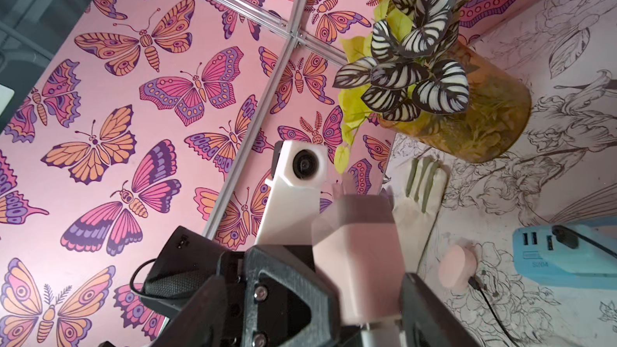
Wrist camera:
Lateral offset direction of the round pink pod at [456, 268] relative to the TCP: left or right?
Right

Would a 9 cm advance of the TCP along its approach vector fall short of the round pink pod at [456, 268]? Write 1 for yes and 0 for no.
1

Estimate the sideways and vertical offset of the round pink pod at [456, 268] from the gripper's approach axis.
20.2 cm right, 22.5 cm down

